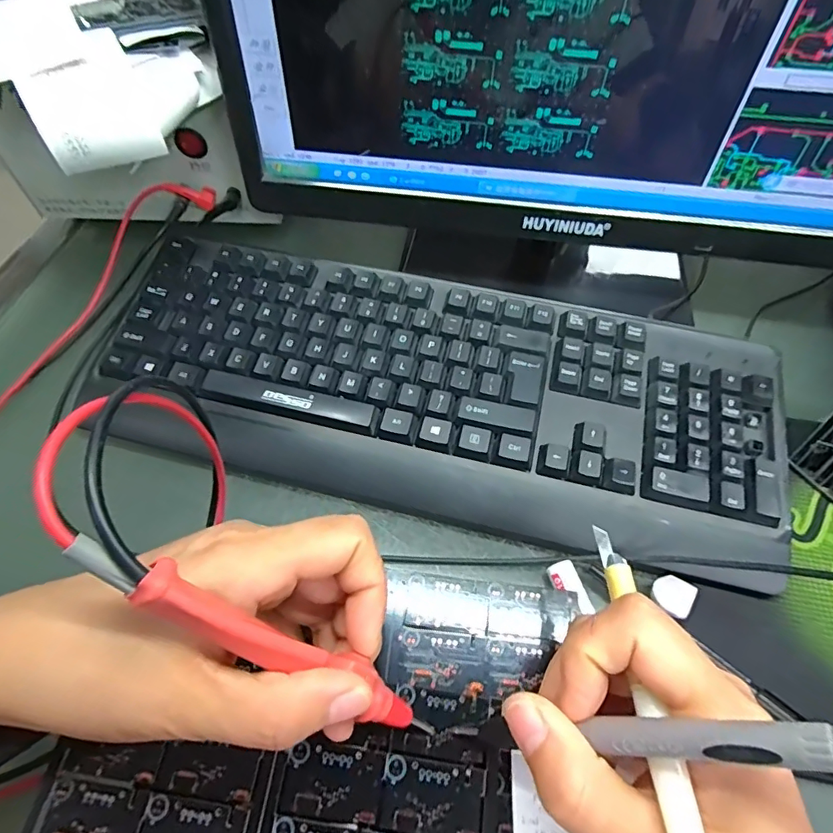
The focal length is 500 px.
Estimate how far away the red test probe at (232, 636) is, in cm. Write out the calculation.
Opposite edges: (72, 543), (431, 727)
Actual size: about 12.8 cm
Size in the image = sqrt((431 - 72)^2 + (727 - 543)^2) = 403 px
Depth = focal length * actual size / size in the image = 500 * 12.8 / 403 = 15.9 cm
